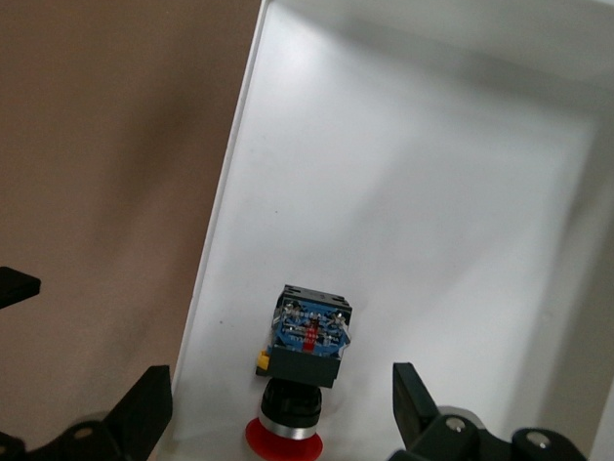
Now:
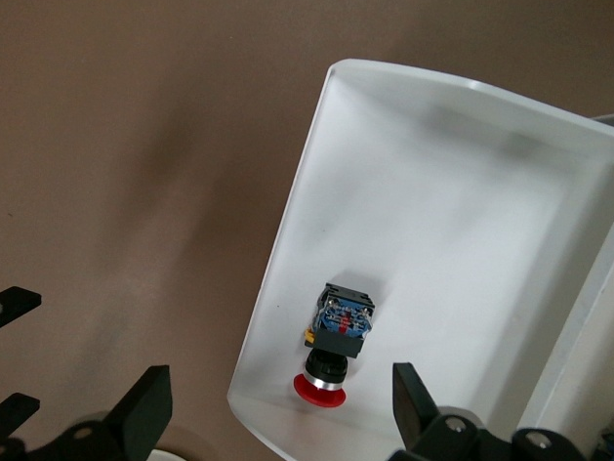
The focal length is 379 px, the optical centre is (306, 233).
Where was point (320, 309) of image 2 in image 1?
[275, 318]
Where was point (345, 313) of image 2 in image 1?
[310, 321]
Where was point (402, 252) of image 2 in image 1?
[385, 234]
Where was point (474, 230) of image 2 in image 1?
[479, 199]
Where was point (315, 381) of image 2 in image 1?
[276, 427]
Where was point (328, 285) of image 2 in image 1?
[287, 287]
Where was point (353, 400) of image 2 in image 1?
[334, 452]
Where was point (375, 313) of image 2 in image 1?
[353, 318]
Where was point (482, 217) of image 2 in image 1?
[487, 180]
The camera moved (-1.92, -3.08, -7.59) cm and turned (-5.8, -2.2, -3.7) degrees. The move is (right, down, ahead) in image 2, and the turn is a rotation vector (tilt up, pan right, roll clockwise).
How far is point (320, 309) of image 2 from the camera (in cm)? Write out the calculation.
Same point in image 1: (275, 318)
Lens distortion: small
Without the rotation = (275, 318) rotated by (5.8, 2.2, 3.7) degrees = (286, 277)
Shift in x = 286 - 320 = -34 px
Pixels from centre = 286 - 306 = -20 px
Depth = (focal length * move right - pixels from centre * move ahead) / shift = (379 * (-1.92) - (-20) * (-7.59)) / (-34) = (-727.68 - 151.8) / (-34) = -879.48 / (-34) = 25.9 cm
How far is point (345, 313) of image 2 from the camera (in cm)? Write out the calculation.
Same point in image 1: (310, 321)
Lens distortion: small
Without the rotation = (310, 321) rotated by (5.8, 2.2, 3.7) degrees = (320, 282)
Shift in y = 282 - 313 = -31 px
Pixels from centre = 282 - 233 = 49 px
Depth = (focal length * move down - pixels from centre * move ahead) / shift = (379 * (-3.08) - 49 * (-7.59)) / (-31) = (-1167.32 - (-371.91)) / (-31) = -795.41 / (-31) = 25.7 cm
